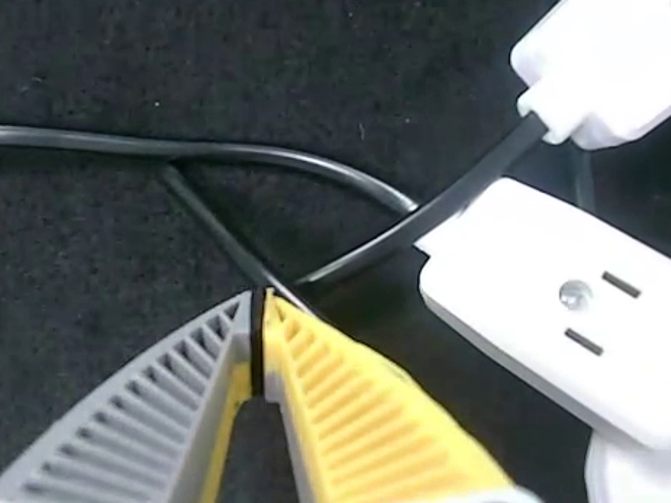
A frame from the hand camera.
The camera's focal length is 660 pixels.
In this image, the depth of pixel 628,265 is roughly 11.6 cm.
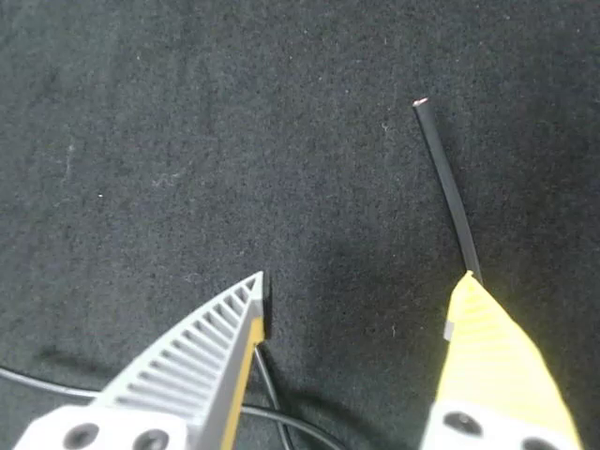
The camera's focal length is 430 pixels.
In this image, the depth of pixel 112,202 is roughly 15.9 cm.
